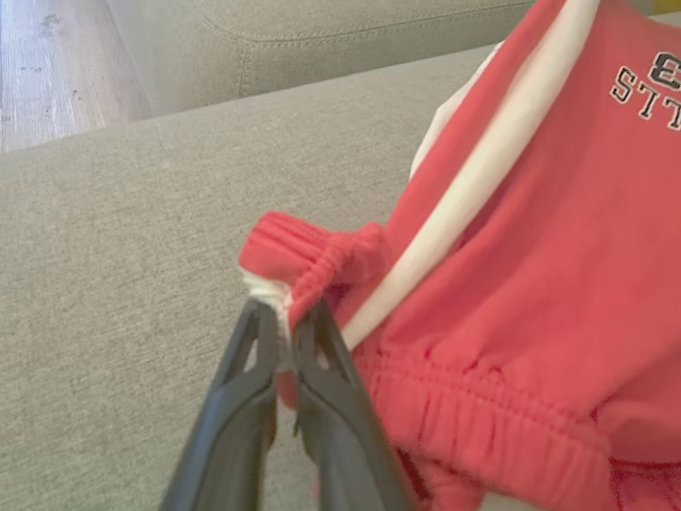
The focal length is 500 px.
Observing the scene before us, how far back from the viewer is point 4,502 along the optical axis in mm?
117

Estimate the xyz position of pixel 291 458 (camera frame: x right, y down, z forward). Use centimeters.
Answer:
(-1.3, 5.4, 12.9)

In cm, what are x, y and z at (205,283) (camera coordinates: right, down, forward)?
(-4.8, 1.0, 17.2)

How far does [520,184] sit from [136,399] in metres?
0.140

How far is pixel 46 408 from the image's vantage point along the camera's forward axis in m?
0.135

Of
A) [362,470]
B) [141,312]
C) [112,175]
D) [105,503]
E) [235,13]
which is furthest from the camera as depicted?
[235,13]

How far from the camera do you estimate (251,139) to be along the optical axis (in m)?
0.246

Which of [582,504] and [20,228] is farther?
[20,228]

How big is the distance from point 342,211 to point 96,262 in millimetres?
97

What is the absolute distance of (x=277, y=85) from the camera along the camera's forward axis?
1.434ft

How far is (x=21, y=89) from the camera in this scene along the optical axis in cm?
94.3

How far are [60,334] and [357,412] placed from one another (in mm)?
124

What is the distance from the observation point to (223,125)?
0.260m

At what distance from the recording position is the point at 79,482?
0.401ft

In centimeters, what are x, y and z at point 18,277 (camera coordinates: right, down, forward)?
(-12.0, 0.8, 17.1)

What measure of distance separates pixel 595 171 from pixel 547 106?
3.0 cm

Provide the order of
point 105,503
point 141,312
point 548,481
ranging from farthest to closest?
point 141,312
point 105,503
point 548,481

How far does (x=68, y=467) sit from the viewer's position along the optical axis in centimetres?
12.4

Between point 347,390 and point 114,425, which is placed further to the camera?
point 114,425

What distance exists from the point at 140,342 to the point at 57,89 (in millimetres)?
1020

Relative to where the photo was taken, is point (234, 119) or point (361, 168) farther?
point (234, 119)

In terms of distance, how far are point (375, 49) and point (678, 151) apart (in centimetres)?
31.0

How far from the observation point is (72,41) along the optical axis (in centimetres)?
109.9
